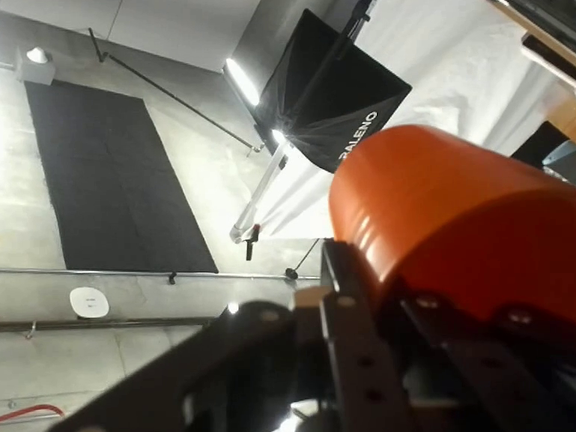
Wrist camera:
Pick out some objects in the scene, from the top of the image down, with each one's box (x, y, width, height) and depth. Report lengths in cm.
- black softbox light: [254, 10, 157, 162], 158.0 cm
- black acoustic panel: [26, 82, 191, 190], 394.4 cm

